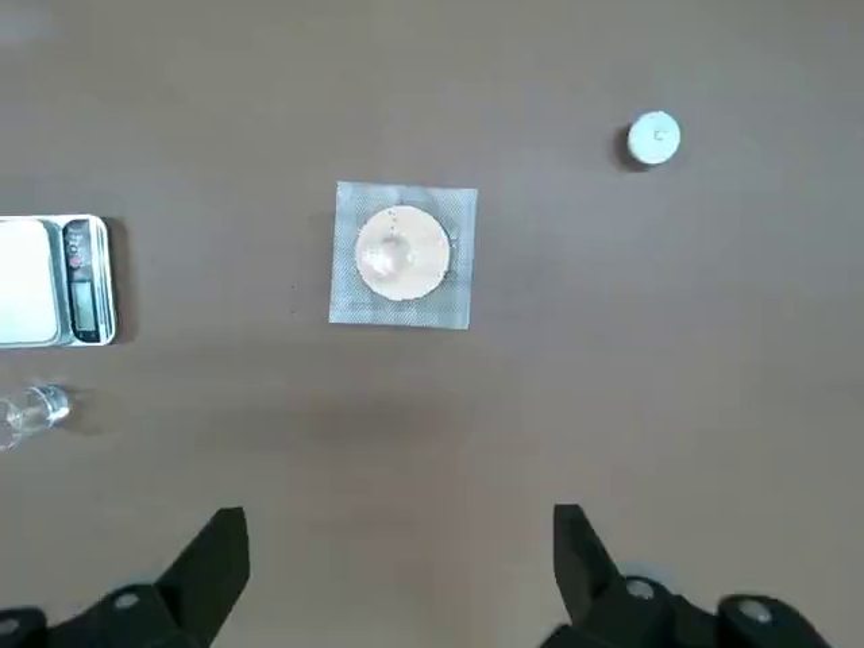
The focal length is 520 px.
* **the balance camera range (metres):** 0.580
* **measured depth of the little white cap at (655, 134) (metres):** 0.533
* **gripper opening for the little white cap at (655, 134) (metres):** 0.052
